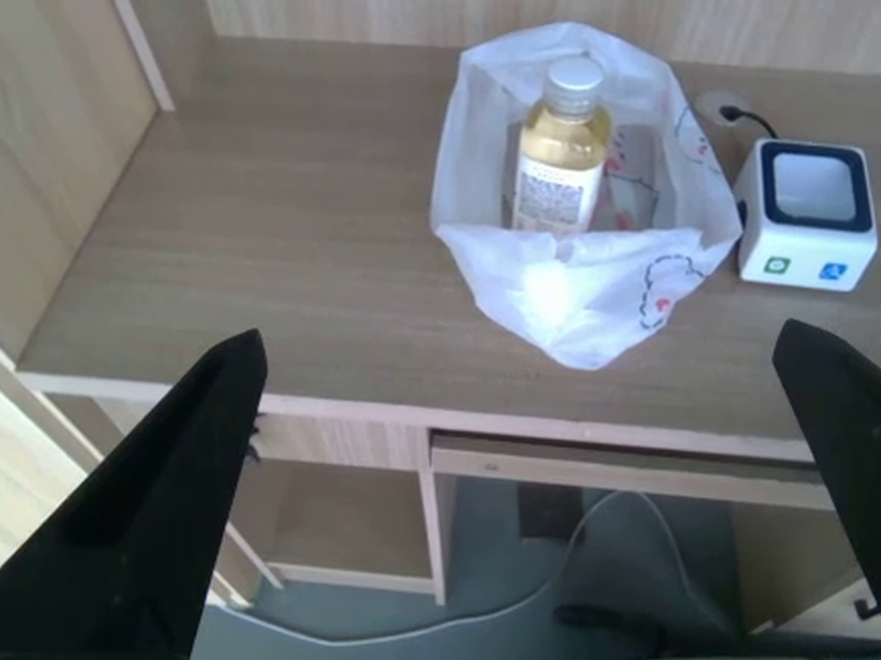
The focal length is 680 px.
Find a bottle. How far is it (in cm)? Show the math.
Pixel: (566, 128)
Endpoints: (520, 139), (605, 150)
Apparent size = sqrt((605 - 520)^2 + (150 - 139)^2) = 86 px
True size ≈ 5.9 cm
Depth = focal length * true size / apparent size = 680 * 5.9 / 86 = 46.7 cm
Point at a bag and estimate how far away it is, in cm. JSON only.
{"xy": [584, 292], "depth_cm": 45.4}
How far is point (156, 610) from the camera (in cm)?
8.9
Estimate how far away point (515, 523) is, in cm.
120.5
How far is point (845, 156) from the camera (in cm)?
56.9
